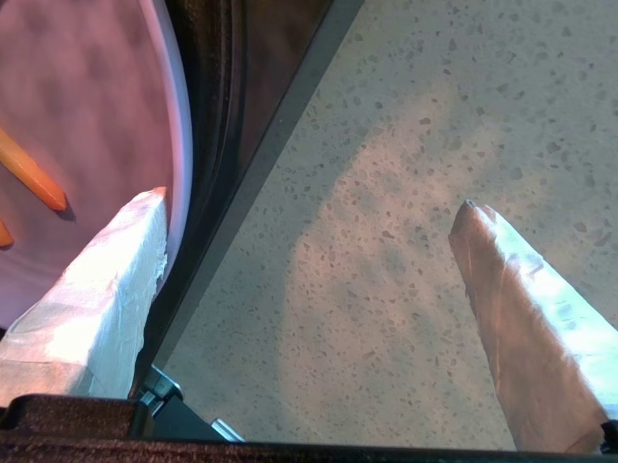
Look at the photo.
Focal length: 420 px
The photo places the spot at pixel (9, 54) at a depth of 151 millimeters.
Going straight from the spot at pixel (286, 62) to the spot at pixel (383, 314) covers 148 millimeters.
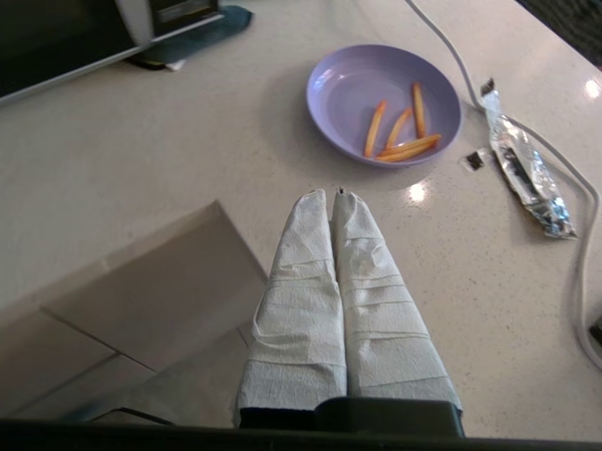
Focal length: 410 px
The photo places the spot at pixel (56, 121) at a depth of 467 millimeters.
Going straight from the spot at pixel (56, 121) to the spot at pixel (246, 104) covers 228 millimeters.
